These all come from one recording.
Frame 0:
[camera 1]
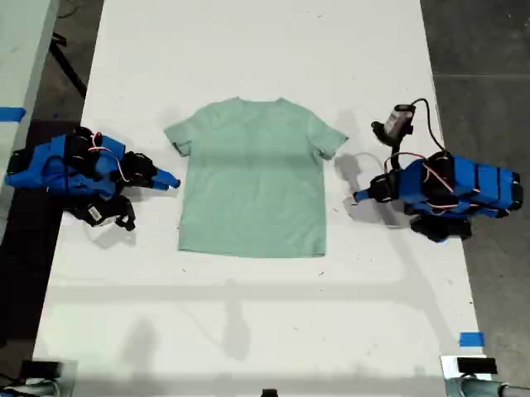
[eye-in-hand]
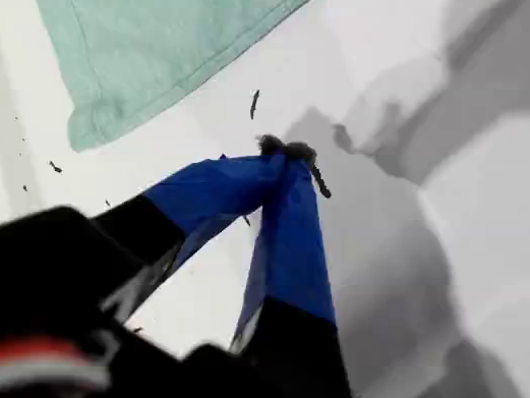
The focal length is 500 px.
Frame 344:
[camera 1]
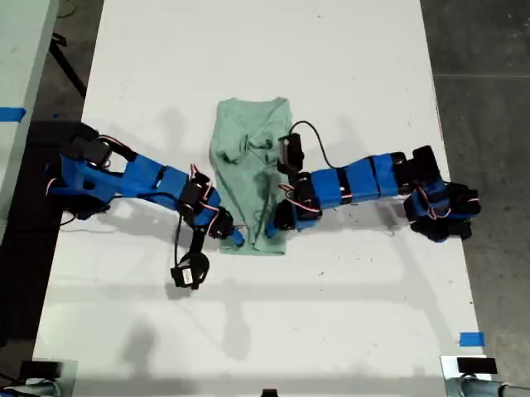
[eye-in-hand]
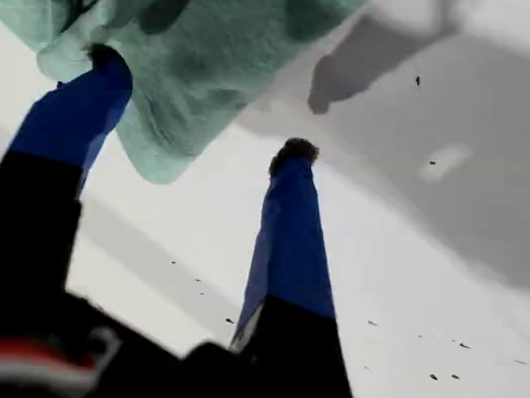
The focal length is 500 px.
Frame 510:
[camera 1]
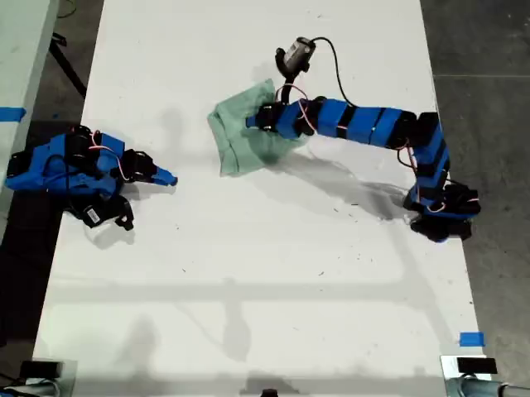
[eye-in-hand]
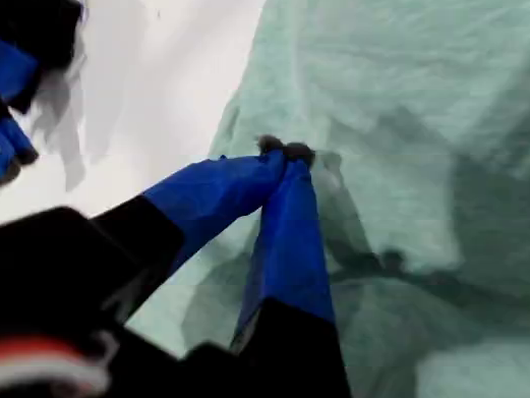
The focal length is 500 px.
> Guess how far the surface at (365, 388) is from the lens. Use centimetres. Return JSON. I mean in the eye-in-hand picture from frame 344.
{"estimate_cm": 21.7}
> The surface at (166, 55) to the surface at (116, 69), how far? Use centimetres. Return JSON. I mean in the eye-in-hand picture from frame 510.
{"estimate_cm": 4.8}
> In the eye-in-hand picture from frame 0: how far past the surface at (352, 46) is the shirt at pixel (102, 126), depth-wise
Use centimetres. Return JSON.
{"estimate_cm": 7.9}
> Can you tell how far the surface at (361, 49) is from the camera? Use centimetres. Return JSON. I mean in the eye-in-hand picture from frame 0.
{"estimate_cm": 16.6}
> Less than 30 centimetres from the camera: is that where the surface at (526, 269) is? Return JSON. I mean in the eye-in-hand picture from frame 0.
{"estimate": true}
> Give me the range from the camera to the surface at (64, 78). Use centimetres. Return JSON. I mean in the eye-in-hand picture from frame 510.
{"estimate_cm": 37.2}
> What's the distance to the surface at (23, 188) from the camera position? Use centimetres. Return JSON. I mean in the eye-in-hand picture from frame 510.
{"estimate_cm": 36.4}
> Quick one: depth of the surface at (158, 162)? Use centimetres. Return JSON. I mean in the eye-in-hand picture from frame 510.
{"estimate_cm": 28.5}
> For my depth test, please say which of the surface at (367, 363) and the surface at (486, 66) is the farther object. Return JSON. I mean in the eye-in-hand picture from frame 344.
{"estimate": "surface at (367, 363)"}
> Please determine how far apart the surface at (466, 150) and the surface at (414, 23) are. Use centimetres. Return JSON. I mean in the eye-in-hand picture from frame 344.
{"estimate_cm": 3.6}
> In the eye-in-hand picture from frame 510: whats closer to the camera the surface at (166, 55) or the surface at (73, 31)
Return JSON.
{"estimate": "surface at (166, 55)"}
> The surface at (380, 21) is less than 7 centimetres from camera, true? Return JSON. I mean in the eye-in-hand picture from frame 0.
{"estimate": false}
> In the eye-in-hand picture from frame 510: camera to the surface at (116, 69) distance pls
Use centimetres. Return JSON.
{"estimate_cm": 33.6}
